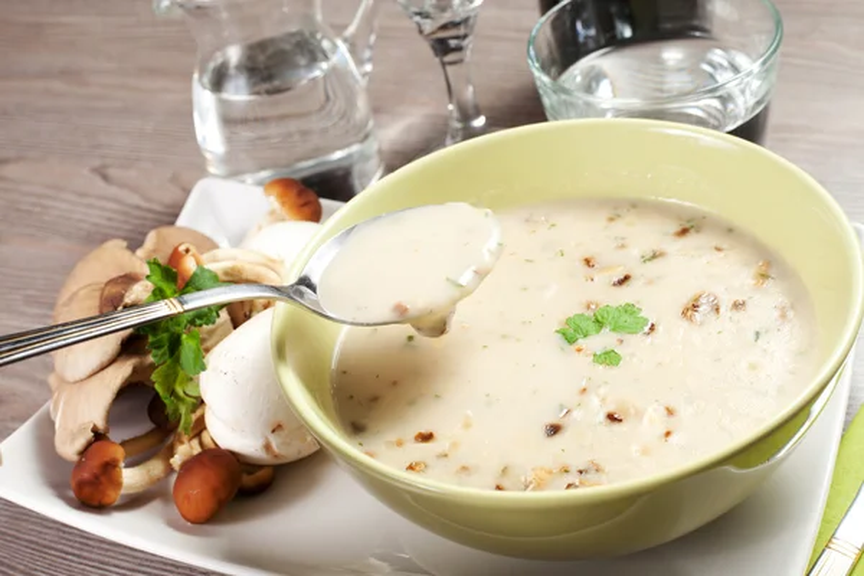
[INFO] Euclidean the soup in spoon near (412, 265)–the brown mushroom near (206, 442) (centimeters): 8.4
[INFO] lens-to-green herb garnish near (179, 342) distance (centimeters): 51.2
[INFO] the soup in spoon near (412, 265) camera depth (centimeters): 49.0
